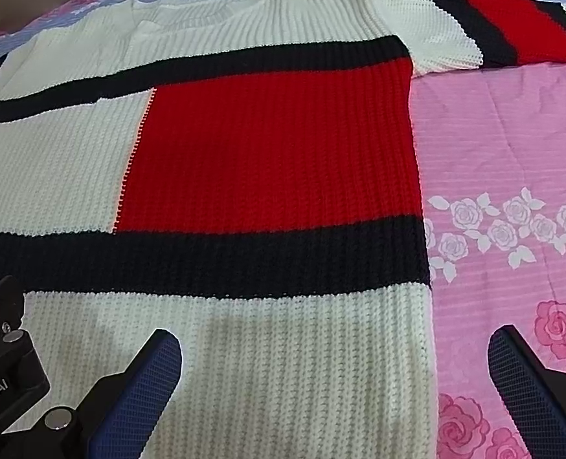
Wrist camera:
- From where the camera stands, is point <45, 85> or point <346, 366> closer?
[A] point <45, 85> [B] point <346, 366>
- B
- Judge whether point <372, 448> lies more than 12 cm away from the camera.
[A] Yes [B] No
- A
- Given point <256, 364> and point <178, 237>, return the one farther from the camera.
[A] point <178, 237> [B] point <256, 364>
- A
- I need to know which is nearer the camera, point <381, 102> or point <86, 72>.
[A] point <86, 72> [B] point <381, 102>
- B
